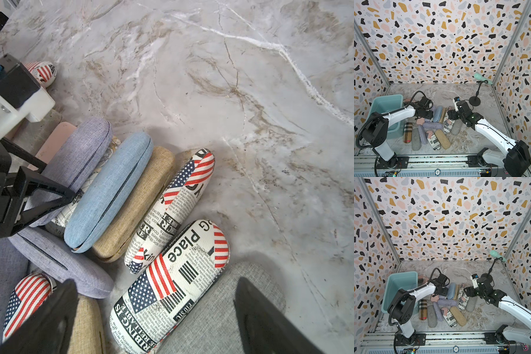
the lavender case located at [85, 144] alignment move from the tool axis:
3 inches left; 0 inches up
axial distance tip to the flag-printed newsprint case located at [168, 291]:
3 inches
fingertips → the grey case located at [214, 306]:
5 inches
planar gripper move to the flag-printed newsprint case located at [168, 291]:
0 inches right; 4 inches down
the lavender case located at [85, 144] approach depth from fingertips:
7 inches
